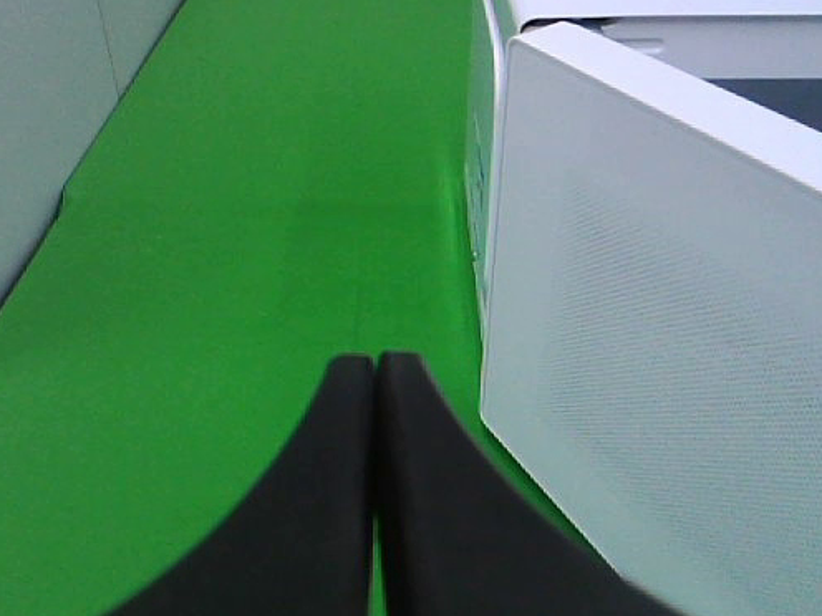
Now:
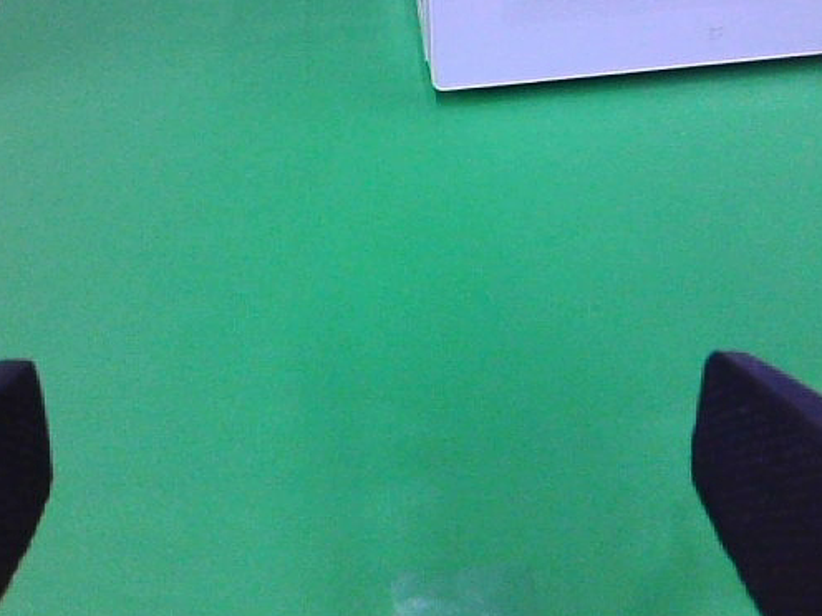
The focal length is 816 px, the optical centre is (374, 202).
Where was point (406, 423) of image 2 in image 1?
out of view
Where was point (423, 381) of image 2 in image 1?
out of view
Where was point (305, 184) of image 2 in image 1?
hidden
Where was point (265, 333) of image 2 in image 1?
out of view
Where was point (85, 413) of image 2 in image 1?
out of view
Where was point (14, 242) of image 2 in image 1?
out of view
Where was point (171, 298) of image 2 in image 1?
out of view
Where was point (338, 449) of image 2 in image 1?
out of view
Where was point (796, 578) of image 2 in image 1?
on the gripper
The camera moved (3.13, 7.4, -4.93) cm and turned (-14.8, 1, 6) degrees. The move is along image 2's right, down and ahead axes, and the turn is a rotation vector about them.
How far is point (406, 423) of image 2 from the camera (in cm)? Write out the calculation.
In image 1: out of view, so can't triangulate
Depth by eye ≈ 39.7 cm
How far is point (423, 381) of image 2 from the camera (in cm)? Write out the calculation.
In image 1: out of view, so can't triangulate
Depth by eye ≈ 41.2 cm
